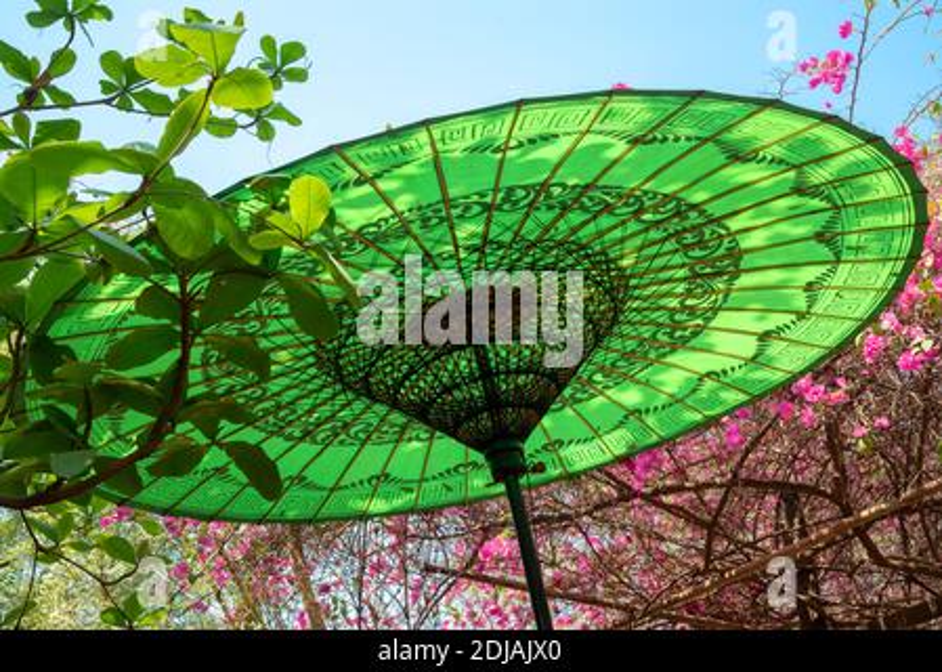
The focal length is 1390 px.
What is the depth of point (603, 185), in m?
2.722
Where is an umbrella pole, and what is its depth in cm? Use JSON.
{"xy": [525, 540], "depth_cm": 290.7}
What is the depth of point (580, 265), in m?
2.857
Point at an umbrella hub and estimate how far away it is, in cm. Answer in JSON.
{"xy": [487, 343], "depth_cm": 292.2}
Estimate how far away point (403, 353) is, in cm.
295.9
